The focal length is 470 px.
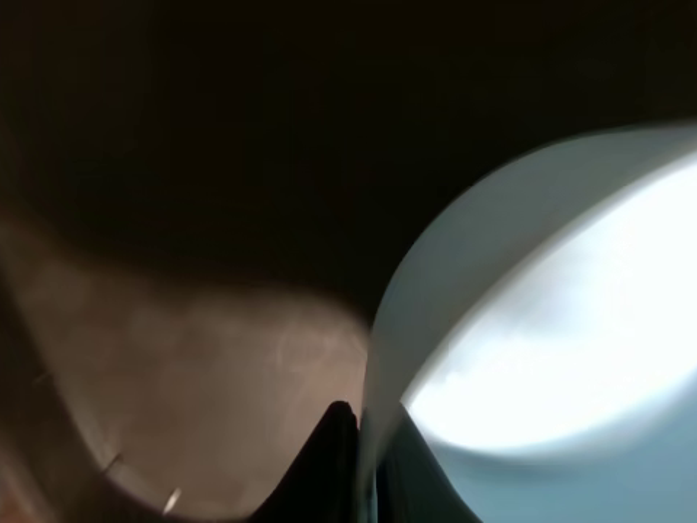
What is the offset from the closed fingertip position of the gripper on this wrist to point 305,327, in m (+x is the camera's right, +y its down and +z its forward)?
(-0.013, -0.016, 0.033)

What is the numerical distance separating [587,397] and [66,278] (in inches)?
5.42

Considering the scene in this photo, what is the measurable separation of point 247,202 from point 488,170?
2.39 inches

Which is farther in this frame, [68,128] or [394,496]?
[68,128]

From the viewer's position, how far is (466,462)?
0.409ft

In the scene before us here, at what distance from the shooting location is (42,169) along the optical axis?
0.370ft

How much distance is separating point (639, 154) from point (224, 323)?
0.114 m

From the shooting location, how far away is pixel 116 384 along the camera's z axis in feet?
0.429

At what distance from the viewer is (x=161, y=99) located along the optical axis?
0.110 metres

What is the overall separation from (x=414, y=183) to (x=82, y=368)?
10.2 centimetres

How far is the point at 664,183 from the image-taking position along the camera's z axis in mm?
111

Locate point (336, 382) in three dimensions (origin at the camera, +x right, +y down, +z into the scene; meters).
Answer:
(-0.003, 0.034, 0.133)

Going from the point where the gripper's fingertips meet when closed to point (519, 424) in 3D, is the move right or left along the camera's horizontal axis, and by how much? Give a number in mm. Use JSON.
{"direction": "right", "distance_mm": 44}

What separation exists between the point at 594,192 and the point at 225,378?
10.7 centimetres

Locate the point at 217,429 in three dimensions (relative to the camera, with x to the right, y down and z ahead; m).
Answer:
(-0.038, 0.048, 0.136)

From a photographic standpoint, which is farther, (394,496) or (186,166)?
(186,166)

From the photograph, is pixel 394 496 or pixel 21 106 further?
pixel 21 106

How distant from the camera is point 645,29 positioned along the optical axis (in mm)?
111

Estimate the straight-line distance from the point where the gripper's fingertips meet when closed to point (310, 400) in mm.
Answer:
41

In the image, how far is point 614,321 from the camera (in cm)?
11.6

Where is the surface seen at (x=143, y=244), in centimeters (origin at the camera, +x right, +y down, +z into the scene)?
(-5.1, -0.4, 11.9)

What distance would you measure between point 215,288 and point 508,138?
0.274 ft

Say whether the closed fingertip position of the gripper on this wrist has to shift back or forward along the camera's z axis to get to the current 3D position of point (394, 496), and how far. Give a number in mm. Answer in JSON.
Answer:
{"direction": "back", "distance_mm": 34}

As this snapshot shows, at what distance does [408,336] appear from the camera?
0.117 metres

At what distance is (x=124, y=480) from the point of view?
0.454ft
